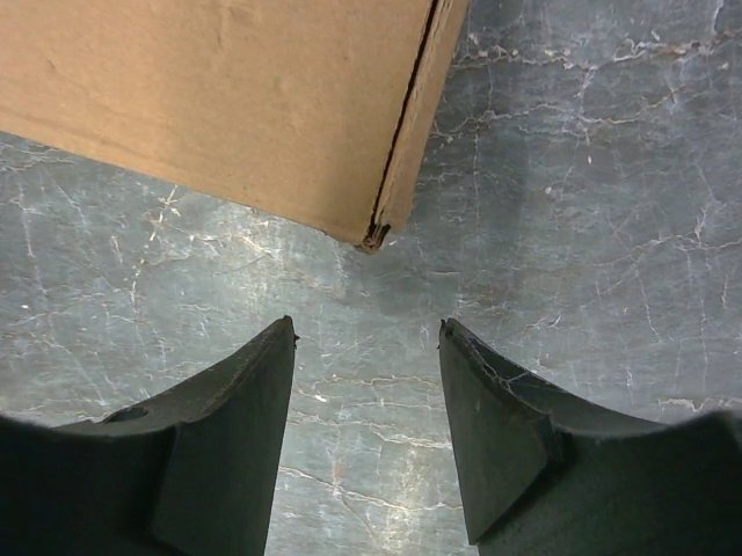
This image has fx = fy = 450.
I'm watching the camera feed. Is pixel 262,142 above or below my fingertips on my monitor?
above

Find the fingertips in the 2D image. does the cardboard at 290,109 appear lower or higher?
higher

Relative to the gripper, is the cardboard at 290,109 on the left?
yes

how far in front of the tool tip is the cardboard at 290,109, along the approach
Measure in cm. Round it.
1

